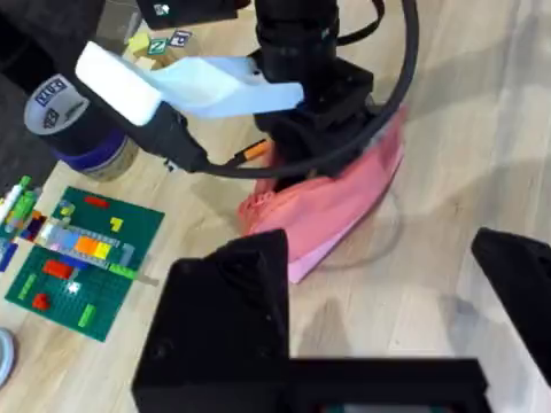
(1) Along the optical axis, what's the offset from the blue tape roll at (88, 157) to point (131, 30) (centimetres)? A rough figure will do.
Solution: 131
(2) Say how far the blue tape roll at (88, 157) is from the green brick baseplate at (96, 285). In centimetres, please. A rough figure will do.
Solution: 16
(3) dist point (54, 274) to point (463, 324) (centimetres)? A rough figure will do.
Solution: 45
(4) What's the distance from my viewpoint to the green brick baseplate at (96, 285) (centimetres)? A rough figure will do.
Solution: 49
